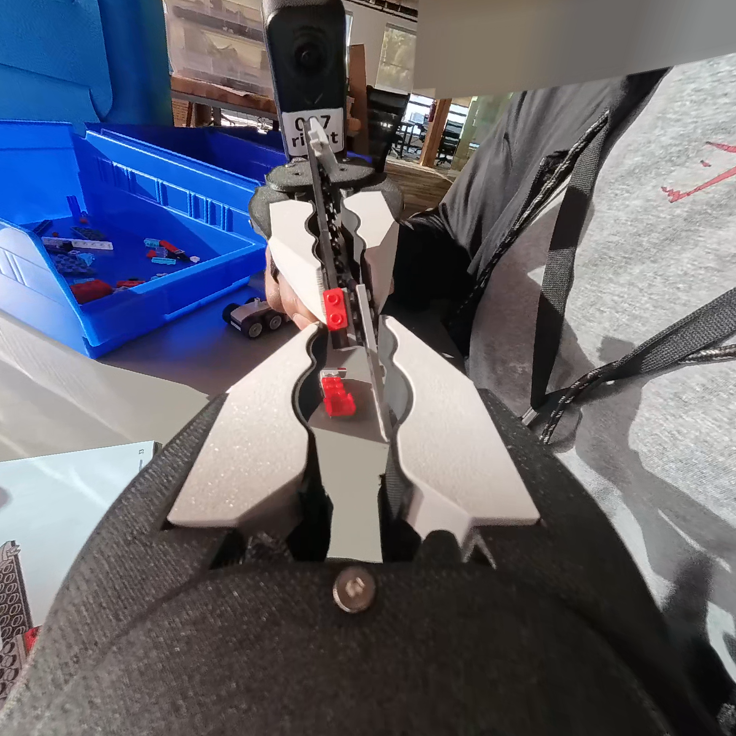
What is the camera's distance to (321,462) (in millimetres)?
231

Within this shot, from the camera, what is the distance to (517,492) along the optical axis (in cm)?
7.0

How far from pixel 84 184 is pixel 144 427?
1.314ft

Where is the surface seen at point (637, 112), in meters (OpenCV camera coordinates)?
(0.155, -0.147, 0.199)

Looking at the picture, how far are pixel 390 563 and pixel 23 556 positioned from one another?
0.653ft

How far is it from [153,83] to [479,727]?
72.9cm

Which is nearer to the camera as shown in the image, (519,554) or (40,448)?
(519,554)

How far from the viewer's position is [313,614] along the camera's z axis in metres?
0.048

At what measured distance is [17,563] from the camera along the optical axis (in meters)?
0.150

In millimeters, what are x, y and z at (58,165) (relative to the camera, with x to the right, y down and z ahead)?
(-374, -244, 388)

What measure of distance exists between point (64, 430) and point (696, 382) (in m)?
0.340

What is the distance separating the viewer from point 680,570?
172mm

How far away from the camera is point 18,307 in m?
0.248

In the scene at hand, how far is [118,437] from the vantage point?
20.9 centimetres

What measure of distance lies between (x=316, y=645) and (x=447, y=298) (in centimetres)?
45.5

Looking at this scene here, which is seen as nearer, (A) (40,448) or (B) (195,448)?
(B) (195,448)

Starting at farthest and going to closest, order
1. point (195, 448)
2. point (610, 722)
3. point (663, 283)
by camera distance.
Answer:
point (663, 283), point (195, 448), point (610, 722)

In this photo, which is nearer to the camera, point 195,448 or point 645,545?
point 195,448

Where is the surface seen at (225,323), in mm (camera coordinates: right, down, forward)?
(-141, -44, 327)

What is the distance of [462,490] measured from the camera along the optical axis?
2.75 inches

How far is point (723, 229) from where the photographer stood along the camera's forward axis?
0.157m

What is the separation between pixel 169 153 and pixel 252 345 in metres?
0.271

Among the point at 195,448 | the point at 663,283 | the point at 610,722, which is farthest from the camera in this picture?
the point at 663,283
